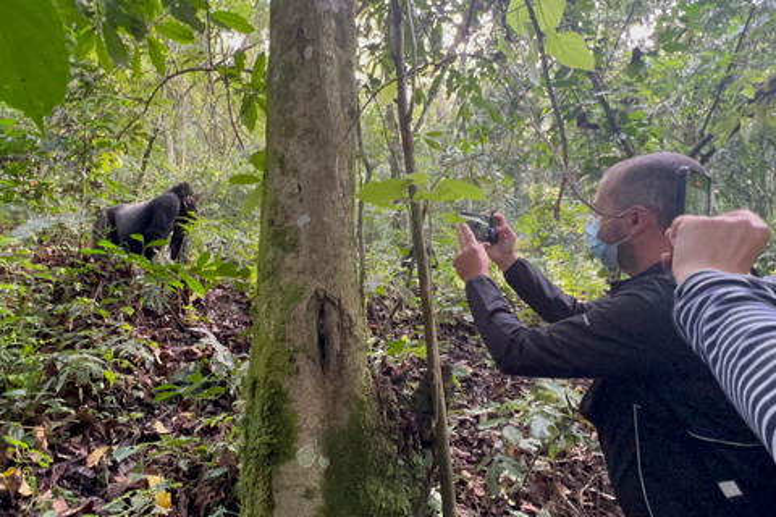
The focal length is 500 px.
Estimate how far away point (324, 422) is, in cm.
58.8
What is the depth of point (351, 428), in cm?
59.8
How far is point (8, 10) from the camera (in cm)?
29.9
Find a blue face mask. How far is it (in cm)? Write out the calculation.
Position in the image: (602, 246)
Endpoints: (589, 218), (616, 269)
Apparent span = sqrt((616 - 589)^2 + (269 - 218)^2) = 58 px
Physical span: about 12.0 cm
Distance = focal length * physical span / apparent span = 500 * 12.0 / 58 = 103.4 cm
